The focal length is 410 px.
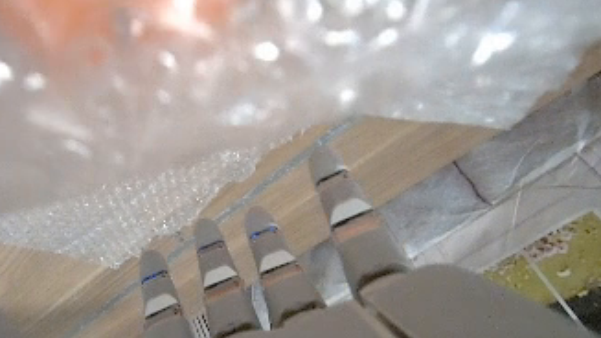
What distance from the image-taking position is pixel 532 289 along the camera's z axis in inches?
21.66

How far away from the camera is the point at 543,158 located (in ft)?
1.982

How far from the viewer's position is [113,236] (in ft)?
1.245

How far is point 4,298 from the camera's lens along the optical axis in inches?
14.80

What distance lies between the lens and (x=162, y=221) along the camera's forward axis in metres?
0.400

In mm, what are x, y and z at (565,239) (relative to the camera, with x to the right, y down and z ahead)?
(285, 80, 555)

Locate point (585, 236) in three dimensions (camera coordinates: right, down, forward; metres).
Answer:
(0.299, 0.075, 0.546)

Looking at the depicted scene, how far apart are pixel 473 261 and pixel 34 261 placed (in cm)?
53.6

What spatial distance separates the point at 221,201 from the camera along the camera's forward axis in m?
0.443

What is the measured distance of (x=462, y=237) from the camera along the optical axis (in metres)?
0.613

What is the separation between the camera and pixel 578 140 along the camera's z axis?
1.952 ft

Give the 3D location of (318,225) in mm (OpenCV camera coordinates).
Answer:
(22, 78, 630)

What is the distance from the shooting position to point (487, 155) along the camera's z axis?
0.639 metres
